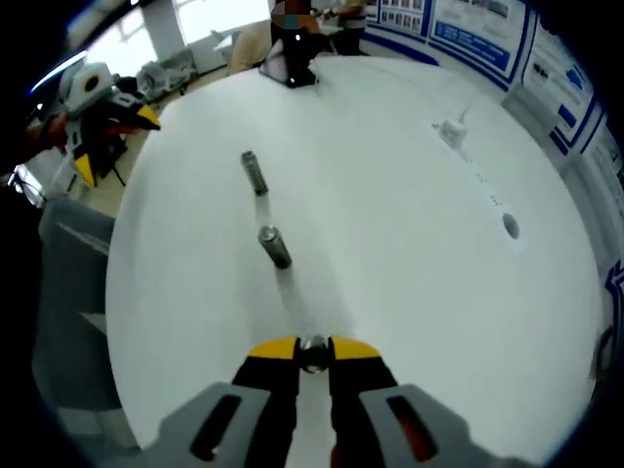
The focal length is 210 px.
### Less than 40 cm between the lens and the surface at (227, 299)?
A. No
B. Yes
B

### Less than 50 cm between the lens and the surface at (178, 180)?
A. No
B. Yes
B

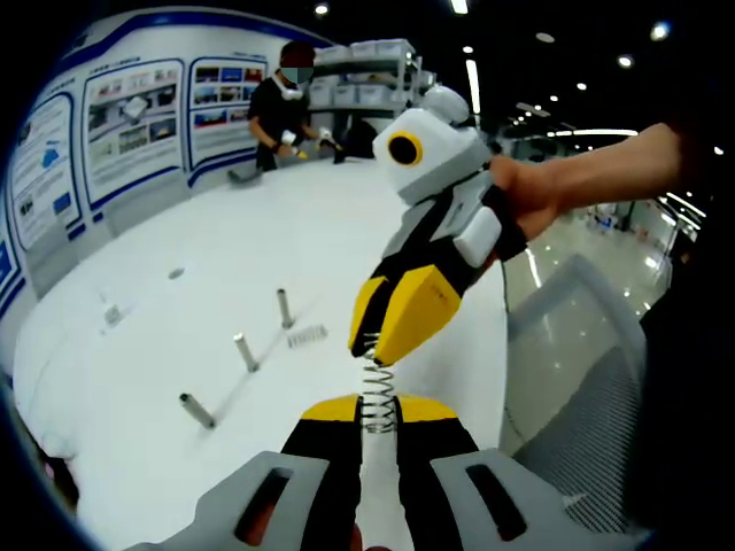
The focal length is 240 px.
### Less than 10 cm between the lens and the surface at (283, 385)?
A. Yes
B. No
B

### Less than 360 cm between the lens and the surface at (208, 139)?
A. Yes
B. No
A

